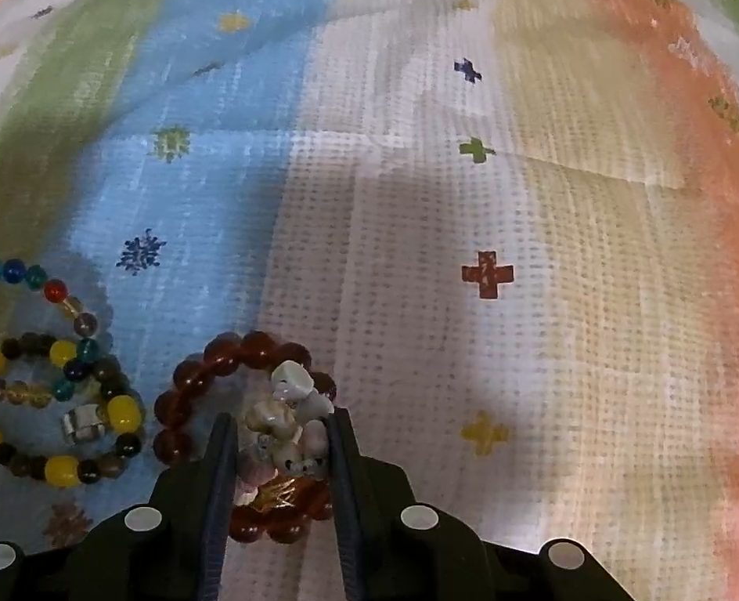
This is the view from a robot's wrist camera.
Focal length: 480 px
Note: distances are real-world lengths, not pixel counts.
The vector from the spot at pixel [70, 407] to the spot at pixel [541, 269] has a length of 19 cm.
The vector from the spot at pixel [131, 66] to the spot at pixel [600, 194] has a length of 27 cm.
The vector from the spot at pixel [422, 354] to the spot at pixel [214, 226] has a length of 10 cm.
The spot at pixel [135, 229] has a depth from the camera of 19 cm.
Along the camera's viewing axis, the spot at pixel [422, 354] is 17 cm out.
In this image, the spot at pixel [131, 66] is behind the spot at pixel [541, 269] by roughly 6 cm.
